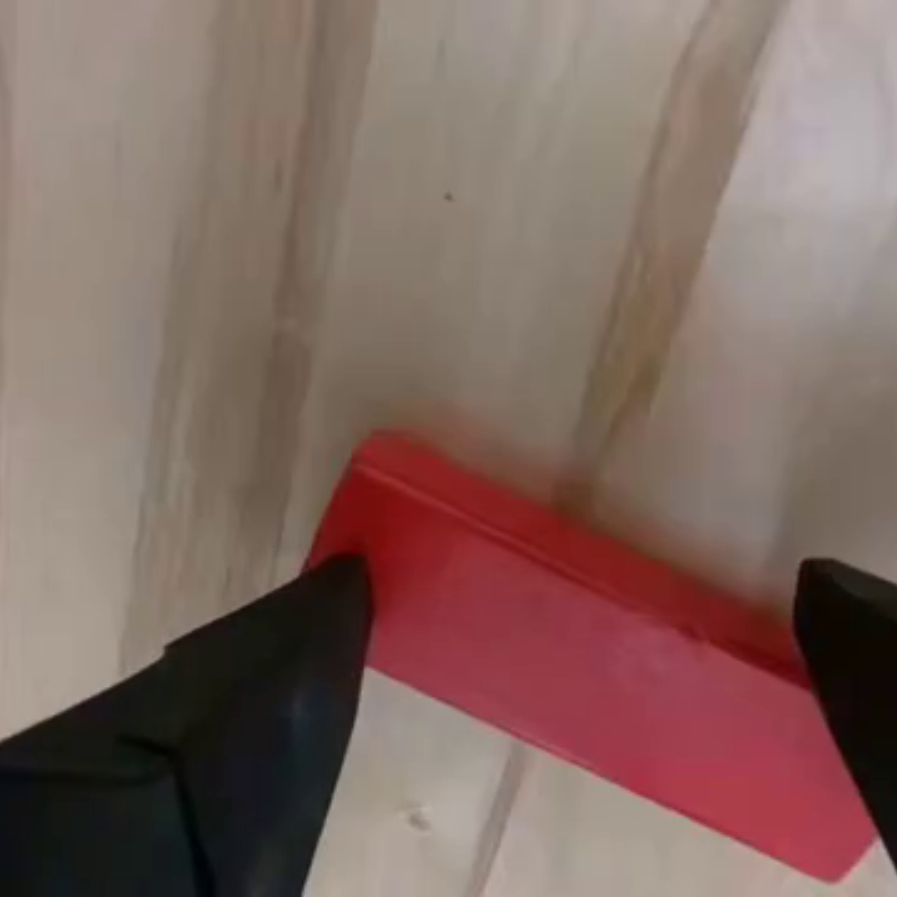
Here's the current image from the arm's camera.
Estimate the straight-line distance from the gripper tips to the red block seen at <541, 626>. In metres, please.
About 0.014 m.
